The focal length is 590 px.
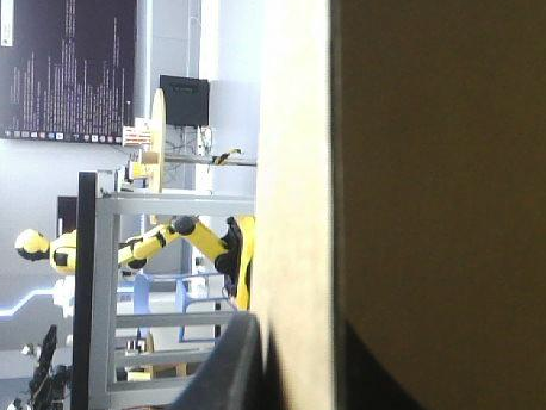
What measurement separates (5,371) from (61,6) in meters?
2.836

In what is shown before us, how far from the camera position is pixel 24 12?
14.754ft

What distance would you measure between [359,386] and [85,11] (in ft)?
16.452

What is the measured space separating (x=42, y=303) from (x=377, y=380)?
5.069 m

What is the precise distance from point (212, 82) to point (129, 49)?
71.3 cm

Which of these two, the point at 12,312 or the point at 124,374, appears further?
the point at 12,312

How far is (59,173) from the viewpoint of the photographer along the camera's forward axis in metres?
4.693

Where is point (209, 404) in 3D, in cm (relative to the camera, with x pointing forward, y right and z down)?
(8.3, -0.9, 2.8)

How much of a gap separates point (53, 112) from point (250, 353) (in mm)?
4874

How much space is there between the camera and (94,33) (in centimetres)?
465.5

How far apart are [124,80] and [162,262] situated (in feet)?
4.929

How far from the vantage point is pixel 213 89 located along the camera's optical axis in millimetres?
4954

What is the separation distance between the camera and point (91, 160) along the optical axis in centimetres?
476.1

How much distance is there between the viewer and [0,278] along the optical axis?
4.631 m

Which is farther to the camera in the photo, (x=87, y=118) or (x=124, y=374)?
(x=87, y=118)

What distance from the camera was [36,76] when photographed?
4554 millimetres

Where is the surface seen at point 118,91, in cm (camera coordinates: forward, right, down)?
(474.7, -123.6, -91.4)

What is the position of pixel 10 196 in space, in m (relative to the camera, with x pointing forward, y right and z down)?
(4.603, -2.023, -0.070)

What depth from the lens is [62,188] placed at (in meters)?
4.710

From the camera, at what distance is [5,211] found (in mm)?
4600
